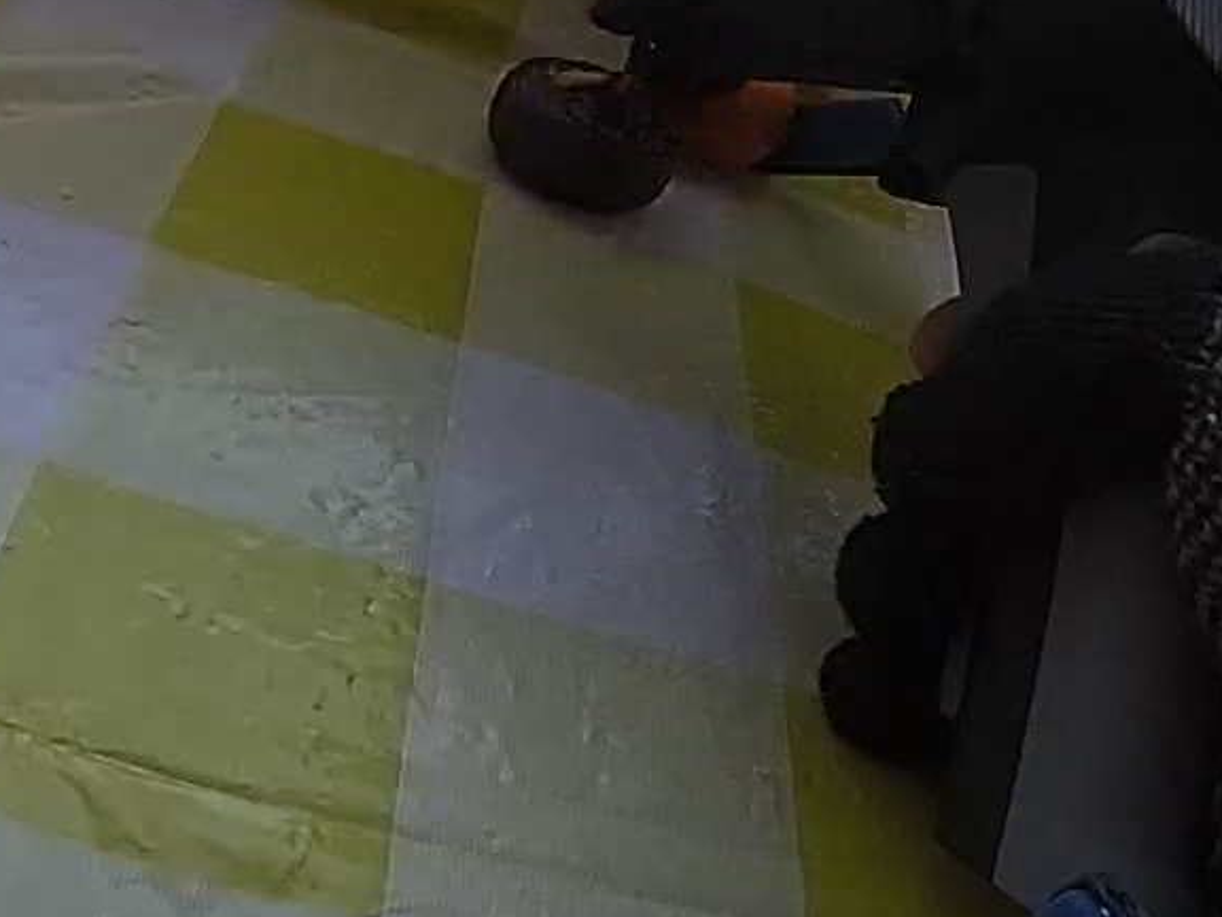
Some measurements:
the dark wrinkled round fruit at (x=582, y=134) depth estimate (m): 0.265
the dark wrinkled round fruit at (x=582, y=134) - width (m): 0.040
